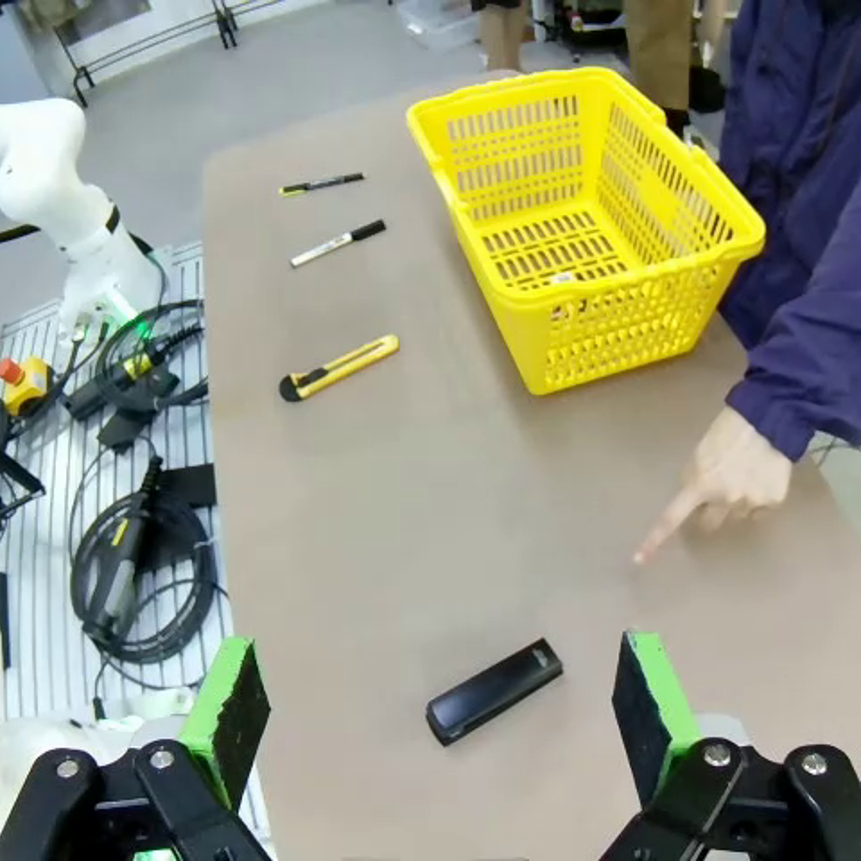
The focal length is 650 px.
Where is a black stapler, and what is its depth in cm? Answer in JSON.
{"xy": [495, 693], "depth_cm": 49.6}
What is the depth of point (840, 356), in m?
0.401
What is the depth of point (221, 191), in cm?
101.7
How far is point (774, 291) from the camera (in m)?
0.651
